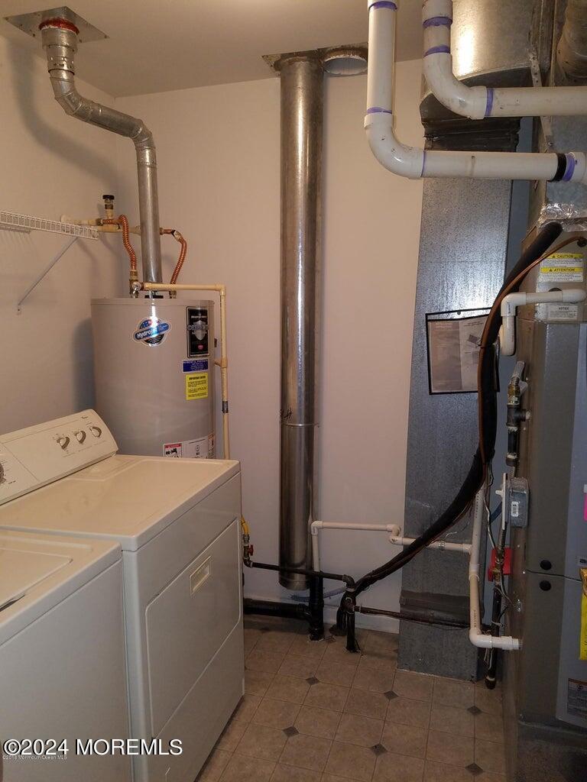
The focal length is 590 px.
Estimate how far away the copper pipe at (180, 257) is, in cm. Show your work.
Edges: (163, 227), (175, 284)
Physical size ≈ 24.8 cm
Size in pixels = √((175 - 163)² + (284 - 227)²) = 58 px
Depth = focal length · physical size / size in pixels = 590 · 24.8 / 58 = 252.3 cm
